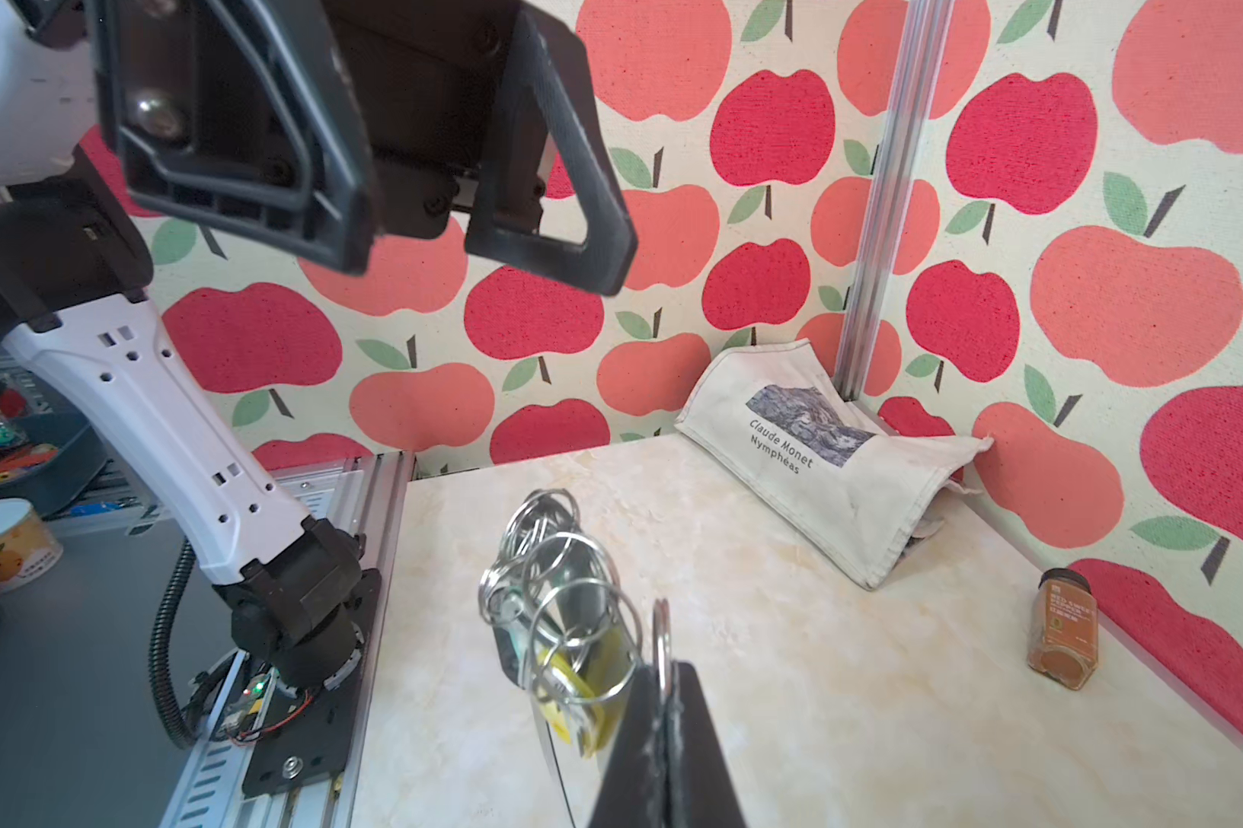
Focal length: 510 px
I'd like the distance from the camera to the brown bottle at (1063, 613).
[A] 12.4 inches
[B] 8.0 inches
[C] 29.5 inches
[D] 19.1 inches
D
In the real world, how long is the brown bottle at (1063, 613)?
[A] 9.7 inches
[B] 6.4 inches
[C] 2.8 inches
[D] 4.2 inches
D
